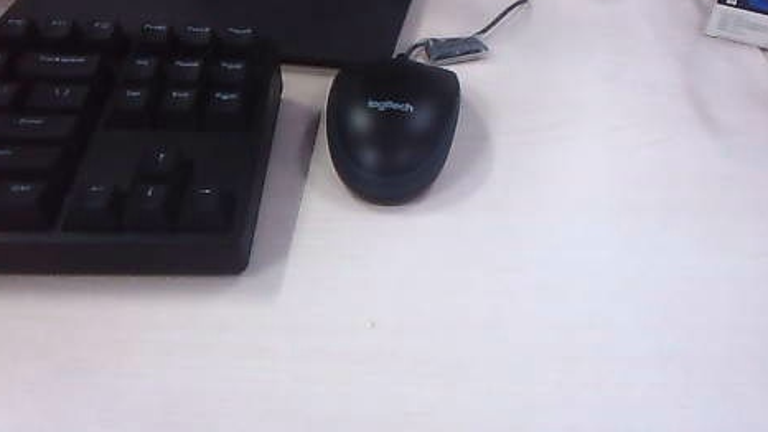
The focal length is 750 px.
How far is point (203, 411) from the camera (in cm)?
24.1
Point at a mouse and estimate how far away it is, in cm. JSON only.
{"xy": [391, 127], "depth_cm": 32.1}
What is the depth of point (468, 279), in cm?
29.4
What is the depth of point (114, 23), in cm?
35.0
